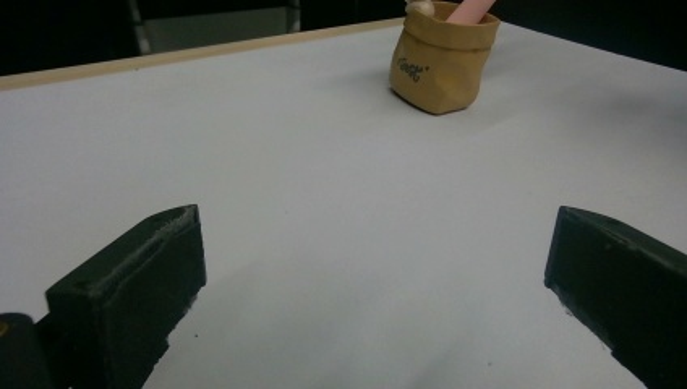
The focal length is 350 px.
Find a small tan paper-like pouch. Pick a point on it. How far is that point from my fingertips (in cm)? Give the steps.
Where the fingertips would meet: at (373, 217), depth ≈ 11.4 cm
Small tan paper-like pouch: at (443, 51), depth ≈ 28.0 cm
Ahead = object depth - fingertip depth = 28.0 - 11.4 = 16.6 cm
Right of the fingertips ≈ 7.0 cm
Down from the fingertips ≈ -12.2 cm
Total distance = √(ahead² + right² + down²) = √(16.6² + 7.0² + (-12.2)²) = 21.8 cm
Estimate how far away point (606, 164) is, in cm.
27.9
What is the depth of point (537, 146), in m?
0.291
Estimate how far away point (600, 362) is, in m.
0.152
